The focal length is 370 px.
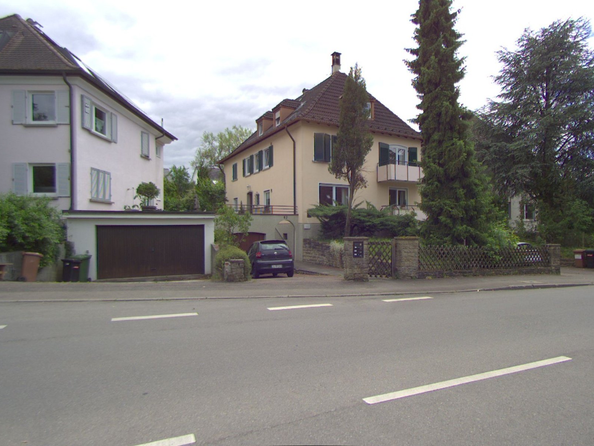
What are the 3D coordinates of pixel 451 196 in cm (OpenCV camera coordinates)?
(616, -103, 1427)

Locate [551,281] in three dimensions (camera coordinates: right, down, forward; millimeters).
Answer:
(8399, 1865, 11660)

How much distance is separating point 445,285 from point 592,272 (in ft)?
28.5

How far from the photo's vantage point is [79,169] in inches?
614

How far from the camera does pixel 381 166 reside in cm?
2269

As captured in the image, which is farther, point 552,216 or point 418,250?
point 552,216

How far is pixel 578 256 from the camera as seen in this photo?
60.3ft

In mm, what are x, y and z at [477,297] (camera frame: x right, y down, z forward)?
(4385, 1737, 8666)

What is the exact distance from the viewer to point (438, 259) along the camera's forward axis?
13.4 metres

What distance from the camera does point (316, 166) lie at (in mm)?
21332

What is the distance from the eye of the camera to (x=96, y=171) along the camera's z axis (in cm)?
1679

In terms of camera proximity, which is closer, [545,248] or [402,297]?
[402,297]

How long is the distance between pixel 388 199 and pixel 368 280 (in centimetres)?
1355

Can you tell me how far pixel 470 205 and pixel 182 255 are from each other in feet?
40.0

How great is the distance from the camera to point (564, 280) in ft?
39.0

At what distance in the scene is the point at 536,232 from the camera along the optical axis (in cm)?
2202

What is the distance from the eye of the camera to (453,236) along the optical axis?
1408cm

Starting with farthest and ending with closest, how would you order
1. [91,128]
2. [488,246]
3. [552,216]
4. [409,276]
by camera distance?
1. [552,216]
2. [91,128]
3. [488,246]
4. [409,276]

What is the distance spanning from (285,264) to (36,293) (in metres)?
8.09

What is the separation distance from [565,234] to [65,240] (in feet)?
83.2

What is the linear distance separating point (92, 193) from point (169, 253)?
4361 mm

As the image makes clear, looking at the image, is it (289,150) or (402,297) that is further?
(289,150)

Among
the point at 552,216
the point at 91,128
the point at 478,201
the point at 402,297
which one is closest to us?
the point at 402,297
